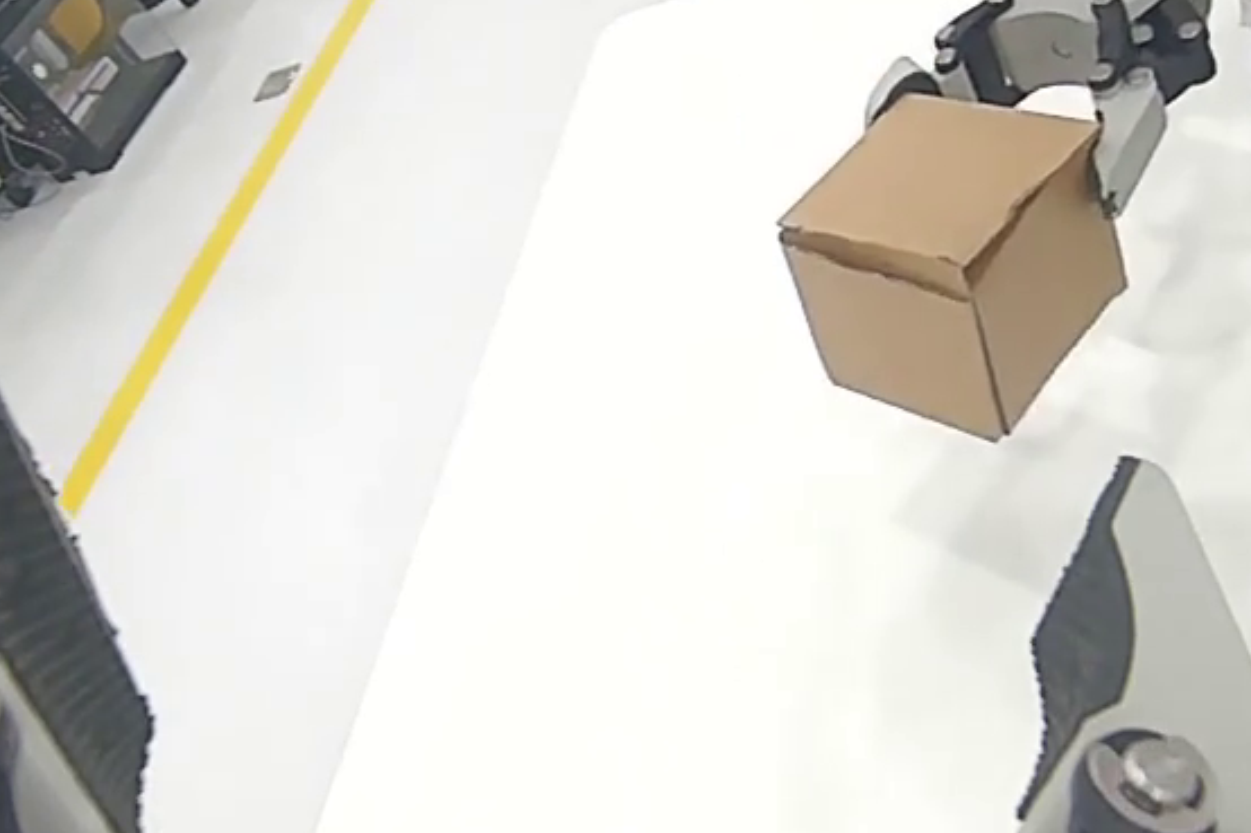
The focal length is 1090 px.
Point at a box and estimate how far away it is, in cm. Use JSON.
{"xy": [951, 256], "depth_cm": 34.0}
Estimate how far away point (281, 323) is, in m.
2.121
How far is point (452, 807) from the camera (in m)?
0.518
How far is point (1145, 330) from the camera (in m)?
0.503
